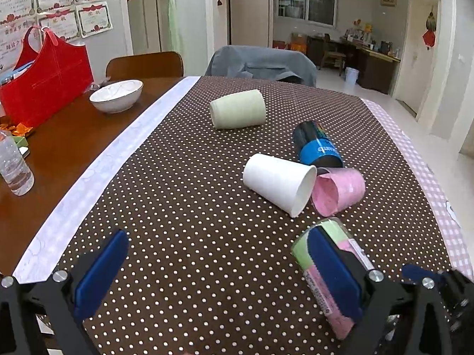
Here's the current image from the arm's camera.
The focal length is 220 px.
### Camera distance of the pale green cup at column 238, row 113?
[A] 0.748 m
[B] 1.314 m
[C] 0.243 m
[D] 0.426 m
[D] 0.426 m

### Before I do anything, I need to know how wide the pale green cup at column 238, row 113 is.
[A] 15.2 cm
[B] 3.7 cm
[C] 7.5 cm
[C] 7.5 cm

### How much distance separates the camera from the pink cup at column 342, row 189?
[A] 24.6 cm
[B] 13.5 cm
[A] 24.6 cm

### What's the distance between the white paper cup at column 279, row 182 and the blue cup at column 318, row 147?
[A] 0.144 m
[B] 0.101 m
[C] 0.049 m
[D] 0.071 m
[B] 0.101 m

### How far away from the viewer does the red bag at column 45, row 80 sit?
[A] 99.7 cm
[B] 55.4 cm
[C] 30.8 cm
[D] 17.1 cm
[B] 55.4 cm

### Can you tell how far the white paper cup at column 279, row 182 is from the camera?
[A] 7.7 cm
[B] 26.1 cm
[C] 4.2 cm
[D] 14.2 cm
[B] 26.1 cm

